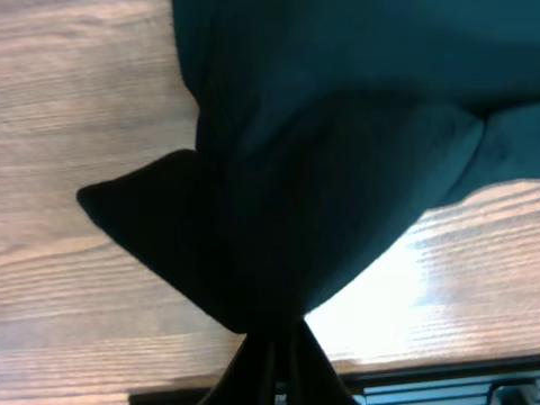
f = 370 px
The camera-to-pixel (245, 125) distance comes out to 23.7 centimetres.
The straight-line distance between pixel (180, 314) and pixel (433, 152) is 26.1 centimetres.
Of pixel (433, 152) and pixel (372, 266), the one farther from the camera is pixel (372, 266).
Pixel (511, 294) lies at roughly 32.7 centimetres from the camera.
